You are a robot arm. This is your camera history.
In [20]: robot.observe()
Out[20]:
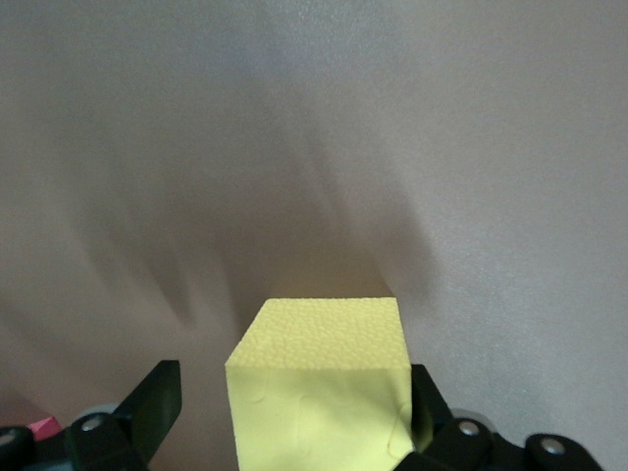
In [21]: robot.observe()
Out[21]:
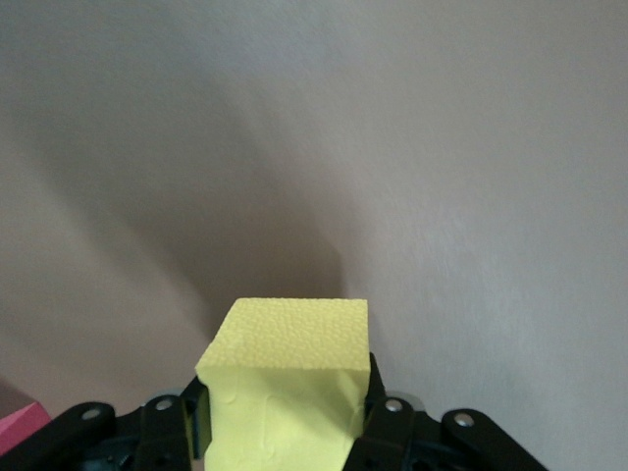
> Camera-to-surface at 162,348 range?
8.4 inches.
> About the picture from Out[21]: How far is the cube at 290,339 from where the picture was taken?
5.3 inches.
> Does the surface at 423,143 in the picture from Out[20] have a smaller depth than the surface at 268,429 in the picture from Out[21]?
Nope.
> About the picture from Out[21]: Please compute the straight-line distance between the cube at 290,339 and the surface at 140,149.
4.8 inches.
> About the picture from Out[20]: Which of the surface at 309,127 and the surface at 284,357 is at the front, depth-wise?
The surface at 284,357.
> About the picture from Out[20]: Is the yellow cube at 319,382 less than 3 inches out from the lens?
Nope.
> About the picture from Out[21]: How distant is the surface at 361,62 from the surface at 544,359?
7.1 inches.
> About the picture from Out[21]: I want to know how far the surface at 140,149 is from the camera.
7.4 inches.
